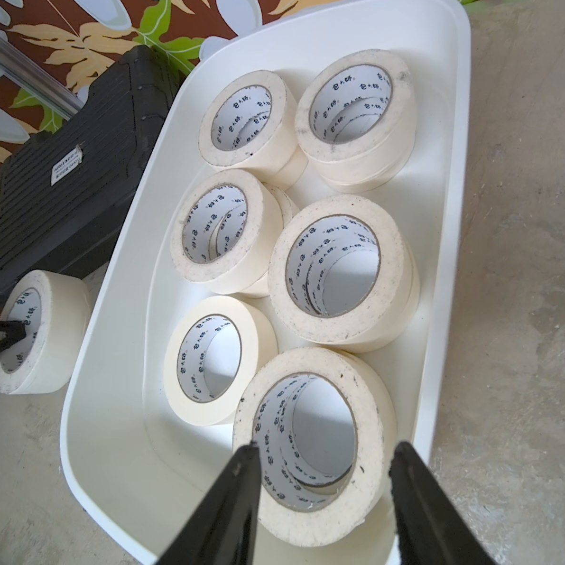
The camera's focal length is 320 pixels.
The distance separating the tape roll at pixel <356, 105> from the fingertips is thirty-five centimetres.
